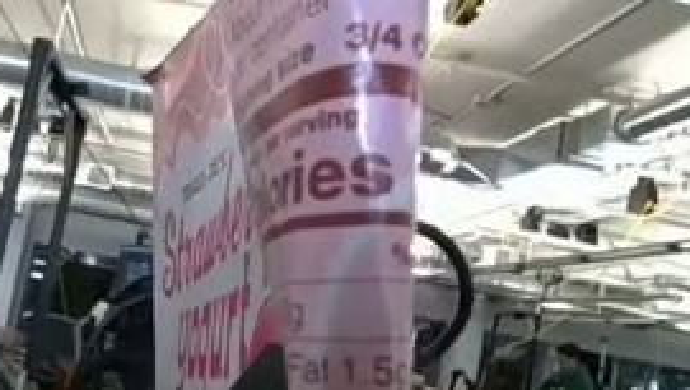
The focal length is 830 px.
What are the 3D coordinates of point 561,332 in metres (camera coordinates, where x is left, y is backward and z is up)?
(-1.428, -5.856, -0.938)

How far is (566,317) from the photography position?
586.8cm

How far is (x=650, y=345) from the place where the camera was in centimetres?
576.6

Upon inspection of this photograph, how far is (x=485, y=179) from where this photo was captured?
5.71 meters

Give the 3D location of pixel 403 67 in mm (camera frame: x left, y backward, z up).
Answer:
(-5, -75, 11)

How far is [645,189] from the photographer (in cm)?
556.2

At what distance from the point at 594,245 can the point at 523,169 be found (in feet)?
2.41

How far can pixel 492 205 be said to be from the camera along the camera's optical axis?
589.8cm

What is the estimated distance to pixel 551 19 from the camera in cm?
430.9

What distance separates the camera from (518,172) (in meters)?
5.61

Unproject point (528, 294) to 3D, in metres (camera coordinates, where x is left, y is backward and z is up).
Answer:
(-1.213, -5.877, -0.683)

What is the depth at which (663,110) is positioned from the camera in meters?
4.46

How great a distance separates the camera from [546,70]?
4.87 m
